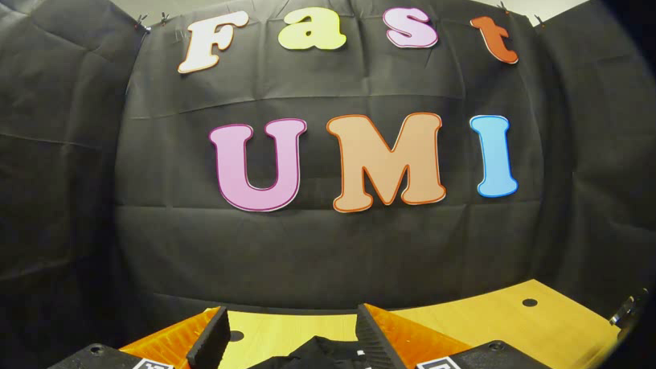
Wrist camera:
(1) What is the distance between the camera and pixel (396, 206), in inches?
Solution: 26.7 inches
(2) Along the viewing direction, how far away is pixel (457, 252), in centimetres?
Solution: 67.2 centimetres
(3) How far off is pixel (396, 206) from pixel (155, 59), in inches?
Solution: 43.2 inches
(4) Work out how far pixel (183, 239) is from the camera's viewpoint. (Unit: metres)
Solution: 0.683 metres
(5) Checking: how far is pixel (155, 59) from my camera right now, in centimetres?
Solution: 74.5 centimetres
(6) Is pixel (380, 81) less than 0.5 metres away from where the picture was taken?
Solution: no
